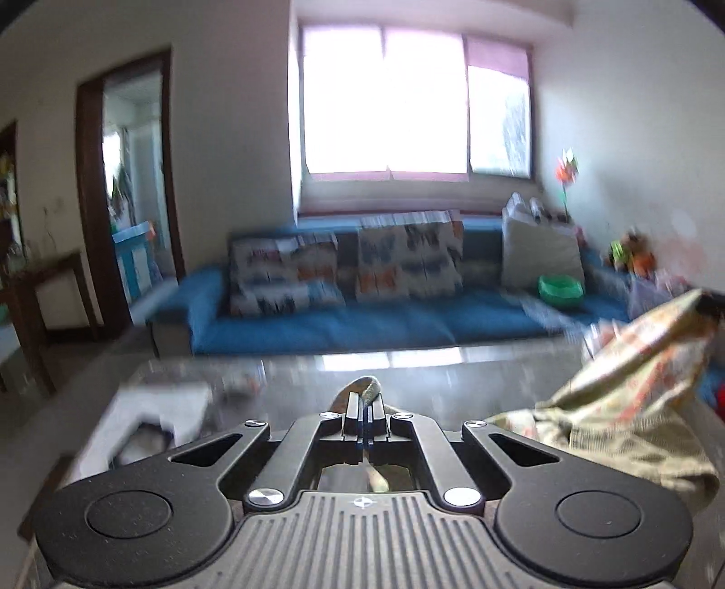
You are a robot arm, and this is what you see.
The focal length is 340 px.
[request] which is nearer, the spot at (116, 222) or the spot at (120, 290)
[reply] The spot at (120, 290), it seems.
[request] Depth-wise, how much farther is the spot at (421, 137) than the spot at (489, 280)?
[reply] I'd say 1.8 ft.
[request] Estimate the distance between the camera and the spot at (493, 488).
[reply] Around 0.2 ft.
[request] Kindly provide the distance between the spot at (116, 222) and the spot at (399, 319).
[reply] About 11.5 ft.
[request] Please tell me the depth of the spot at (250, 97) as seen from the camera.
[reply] 5.4 ft.
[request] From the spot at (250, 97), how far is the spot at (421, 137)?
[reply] I'd say 4.9 ft.
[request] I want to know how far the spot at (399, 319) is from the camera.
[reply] Estimated at 5.2 ft.
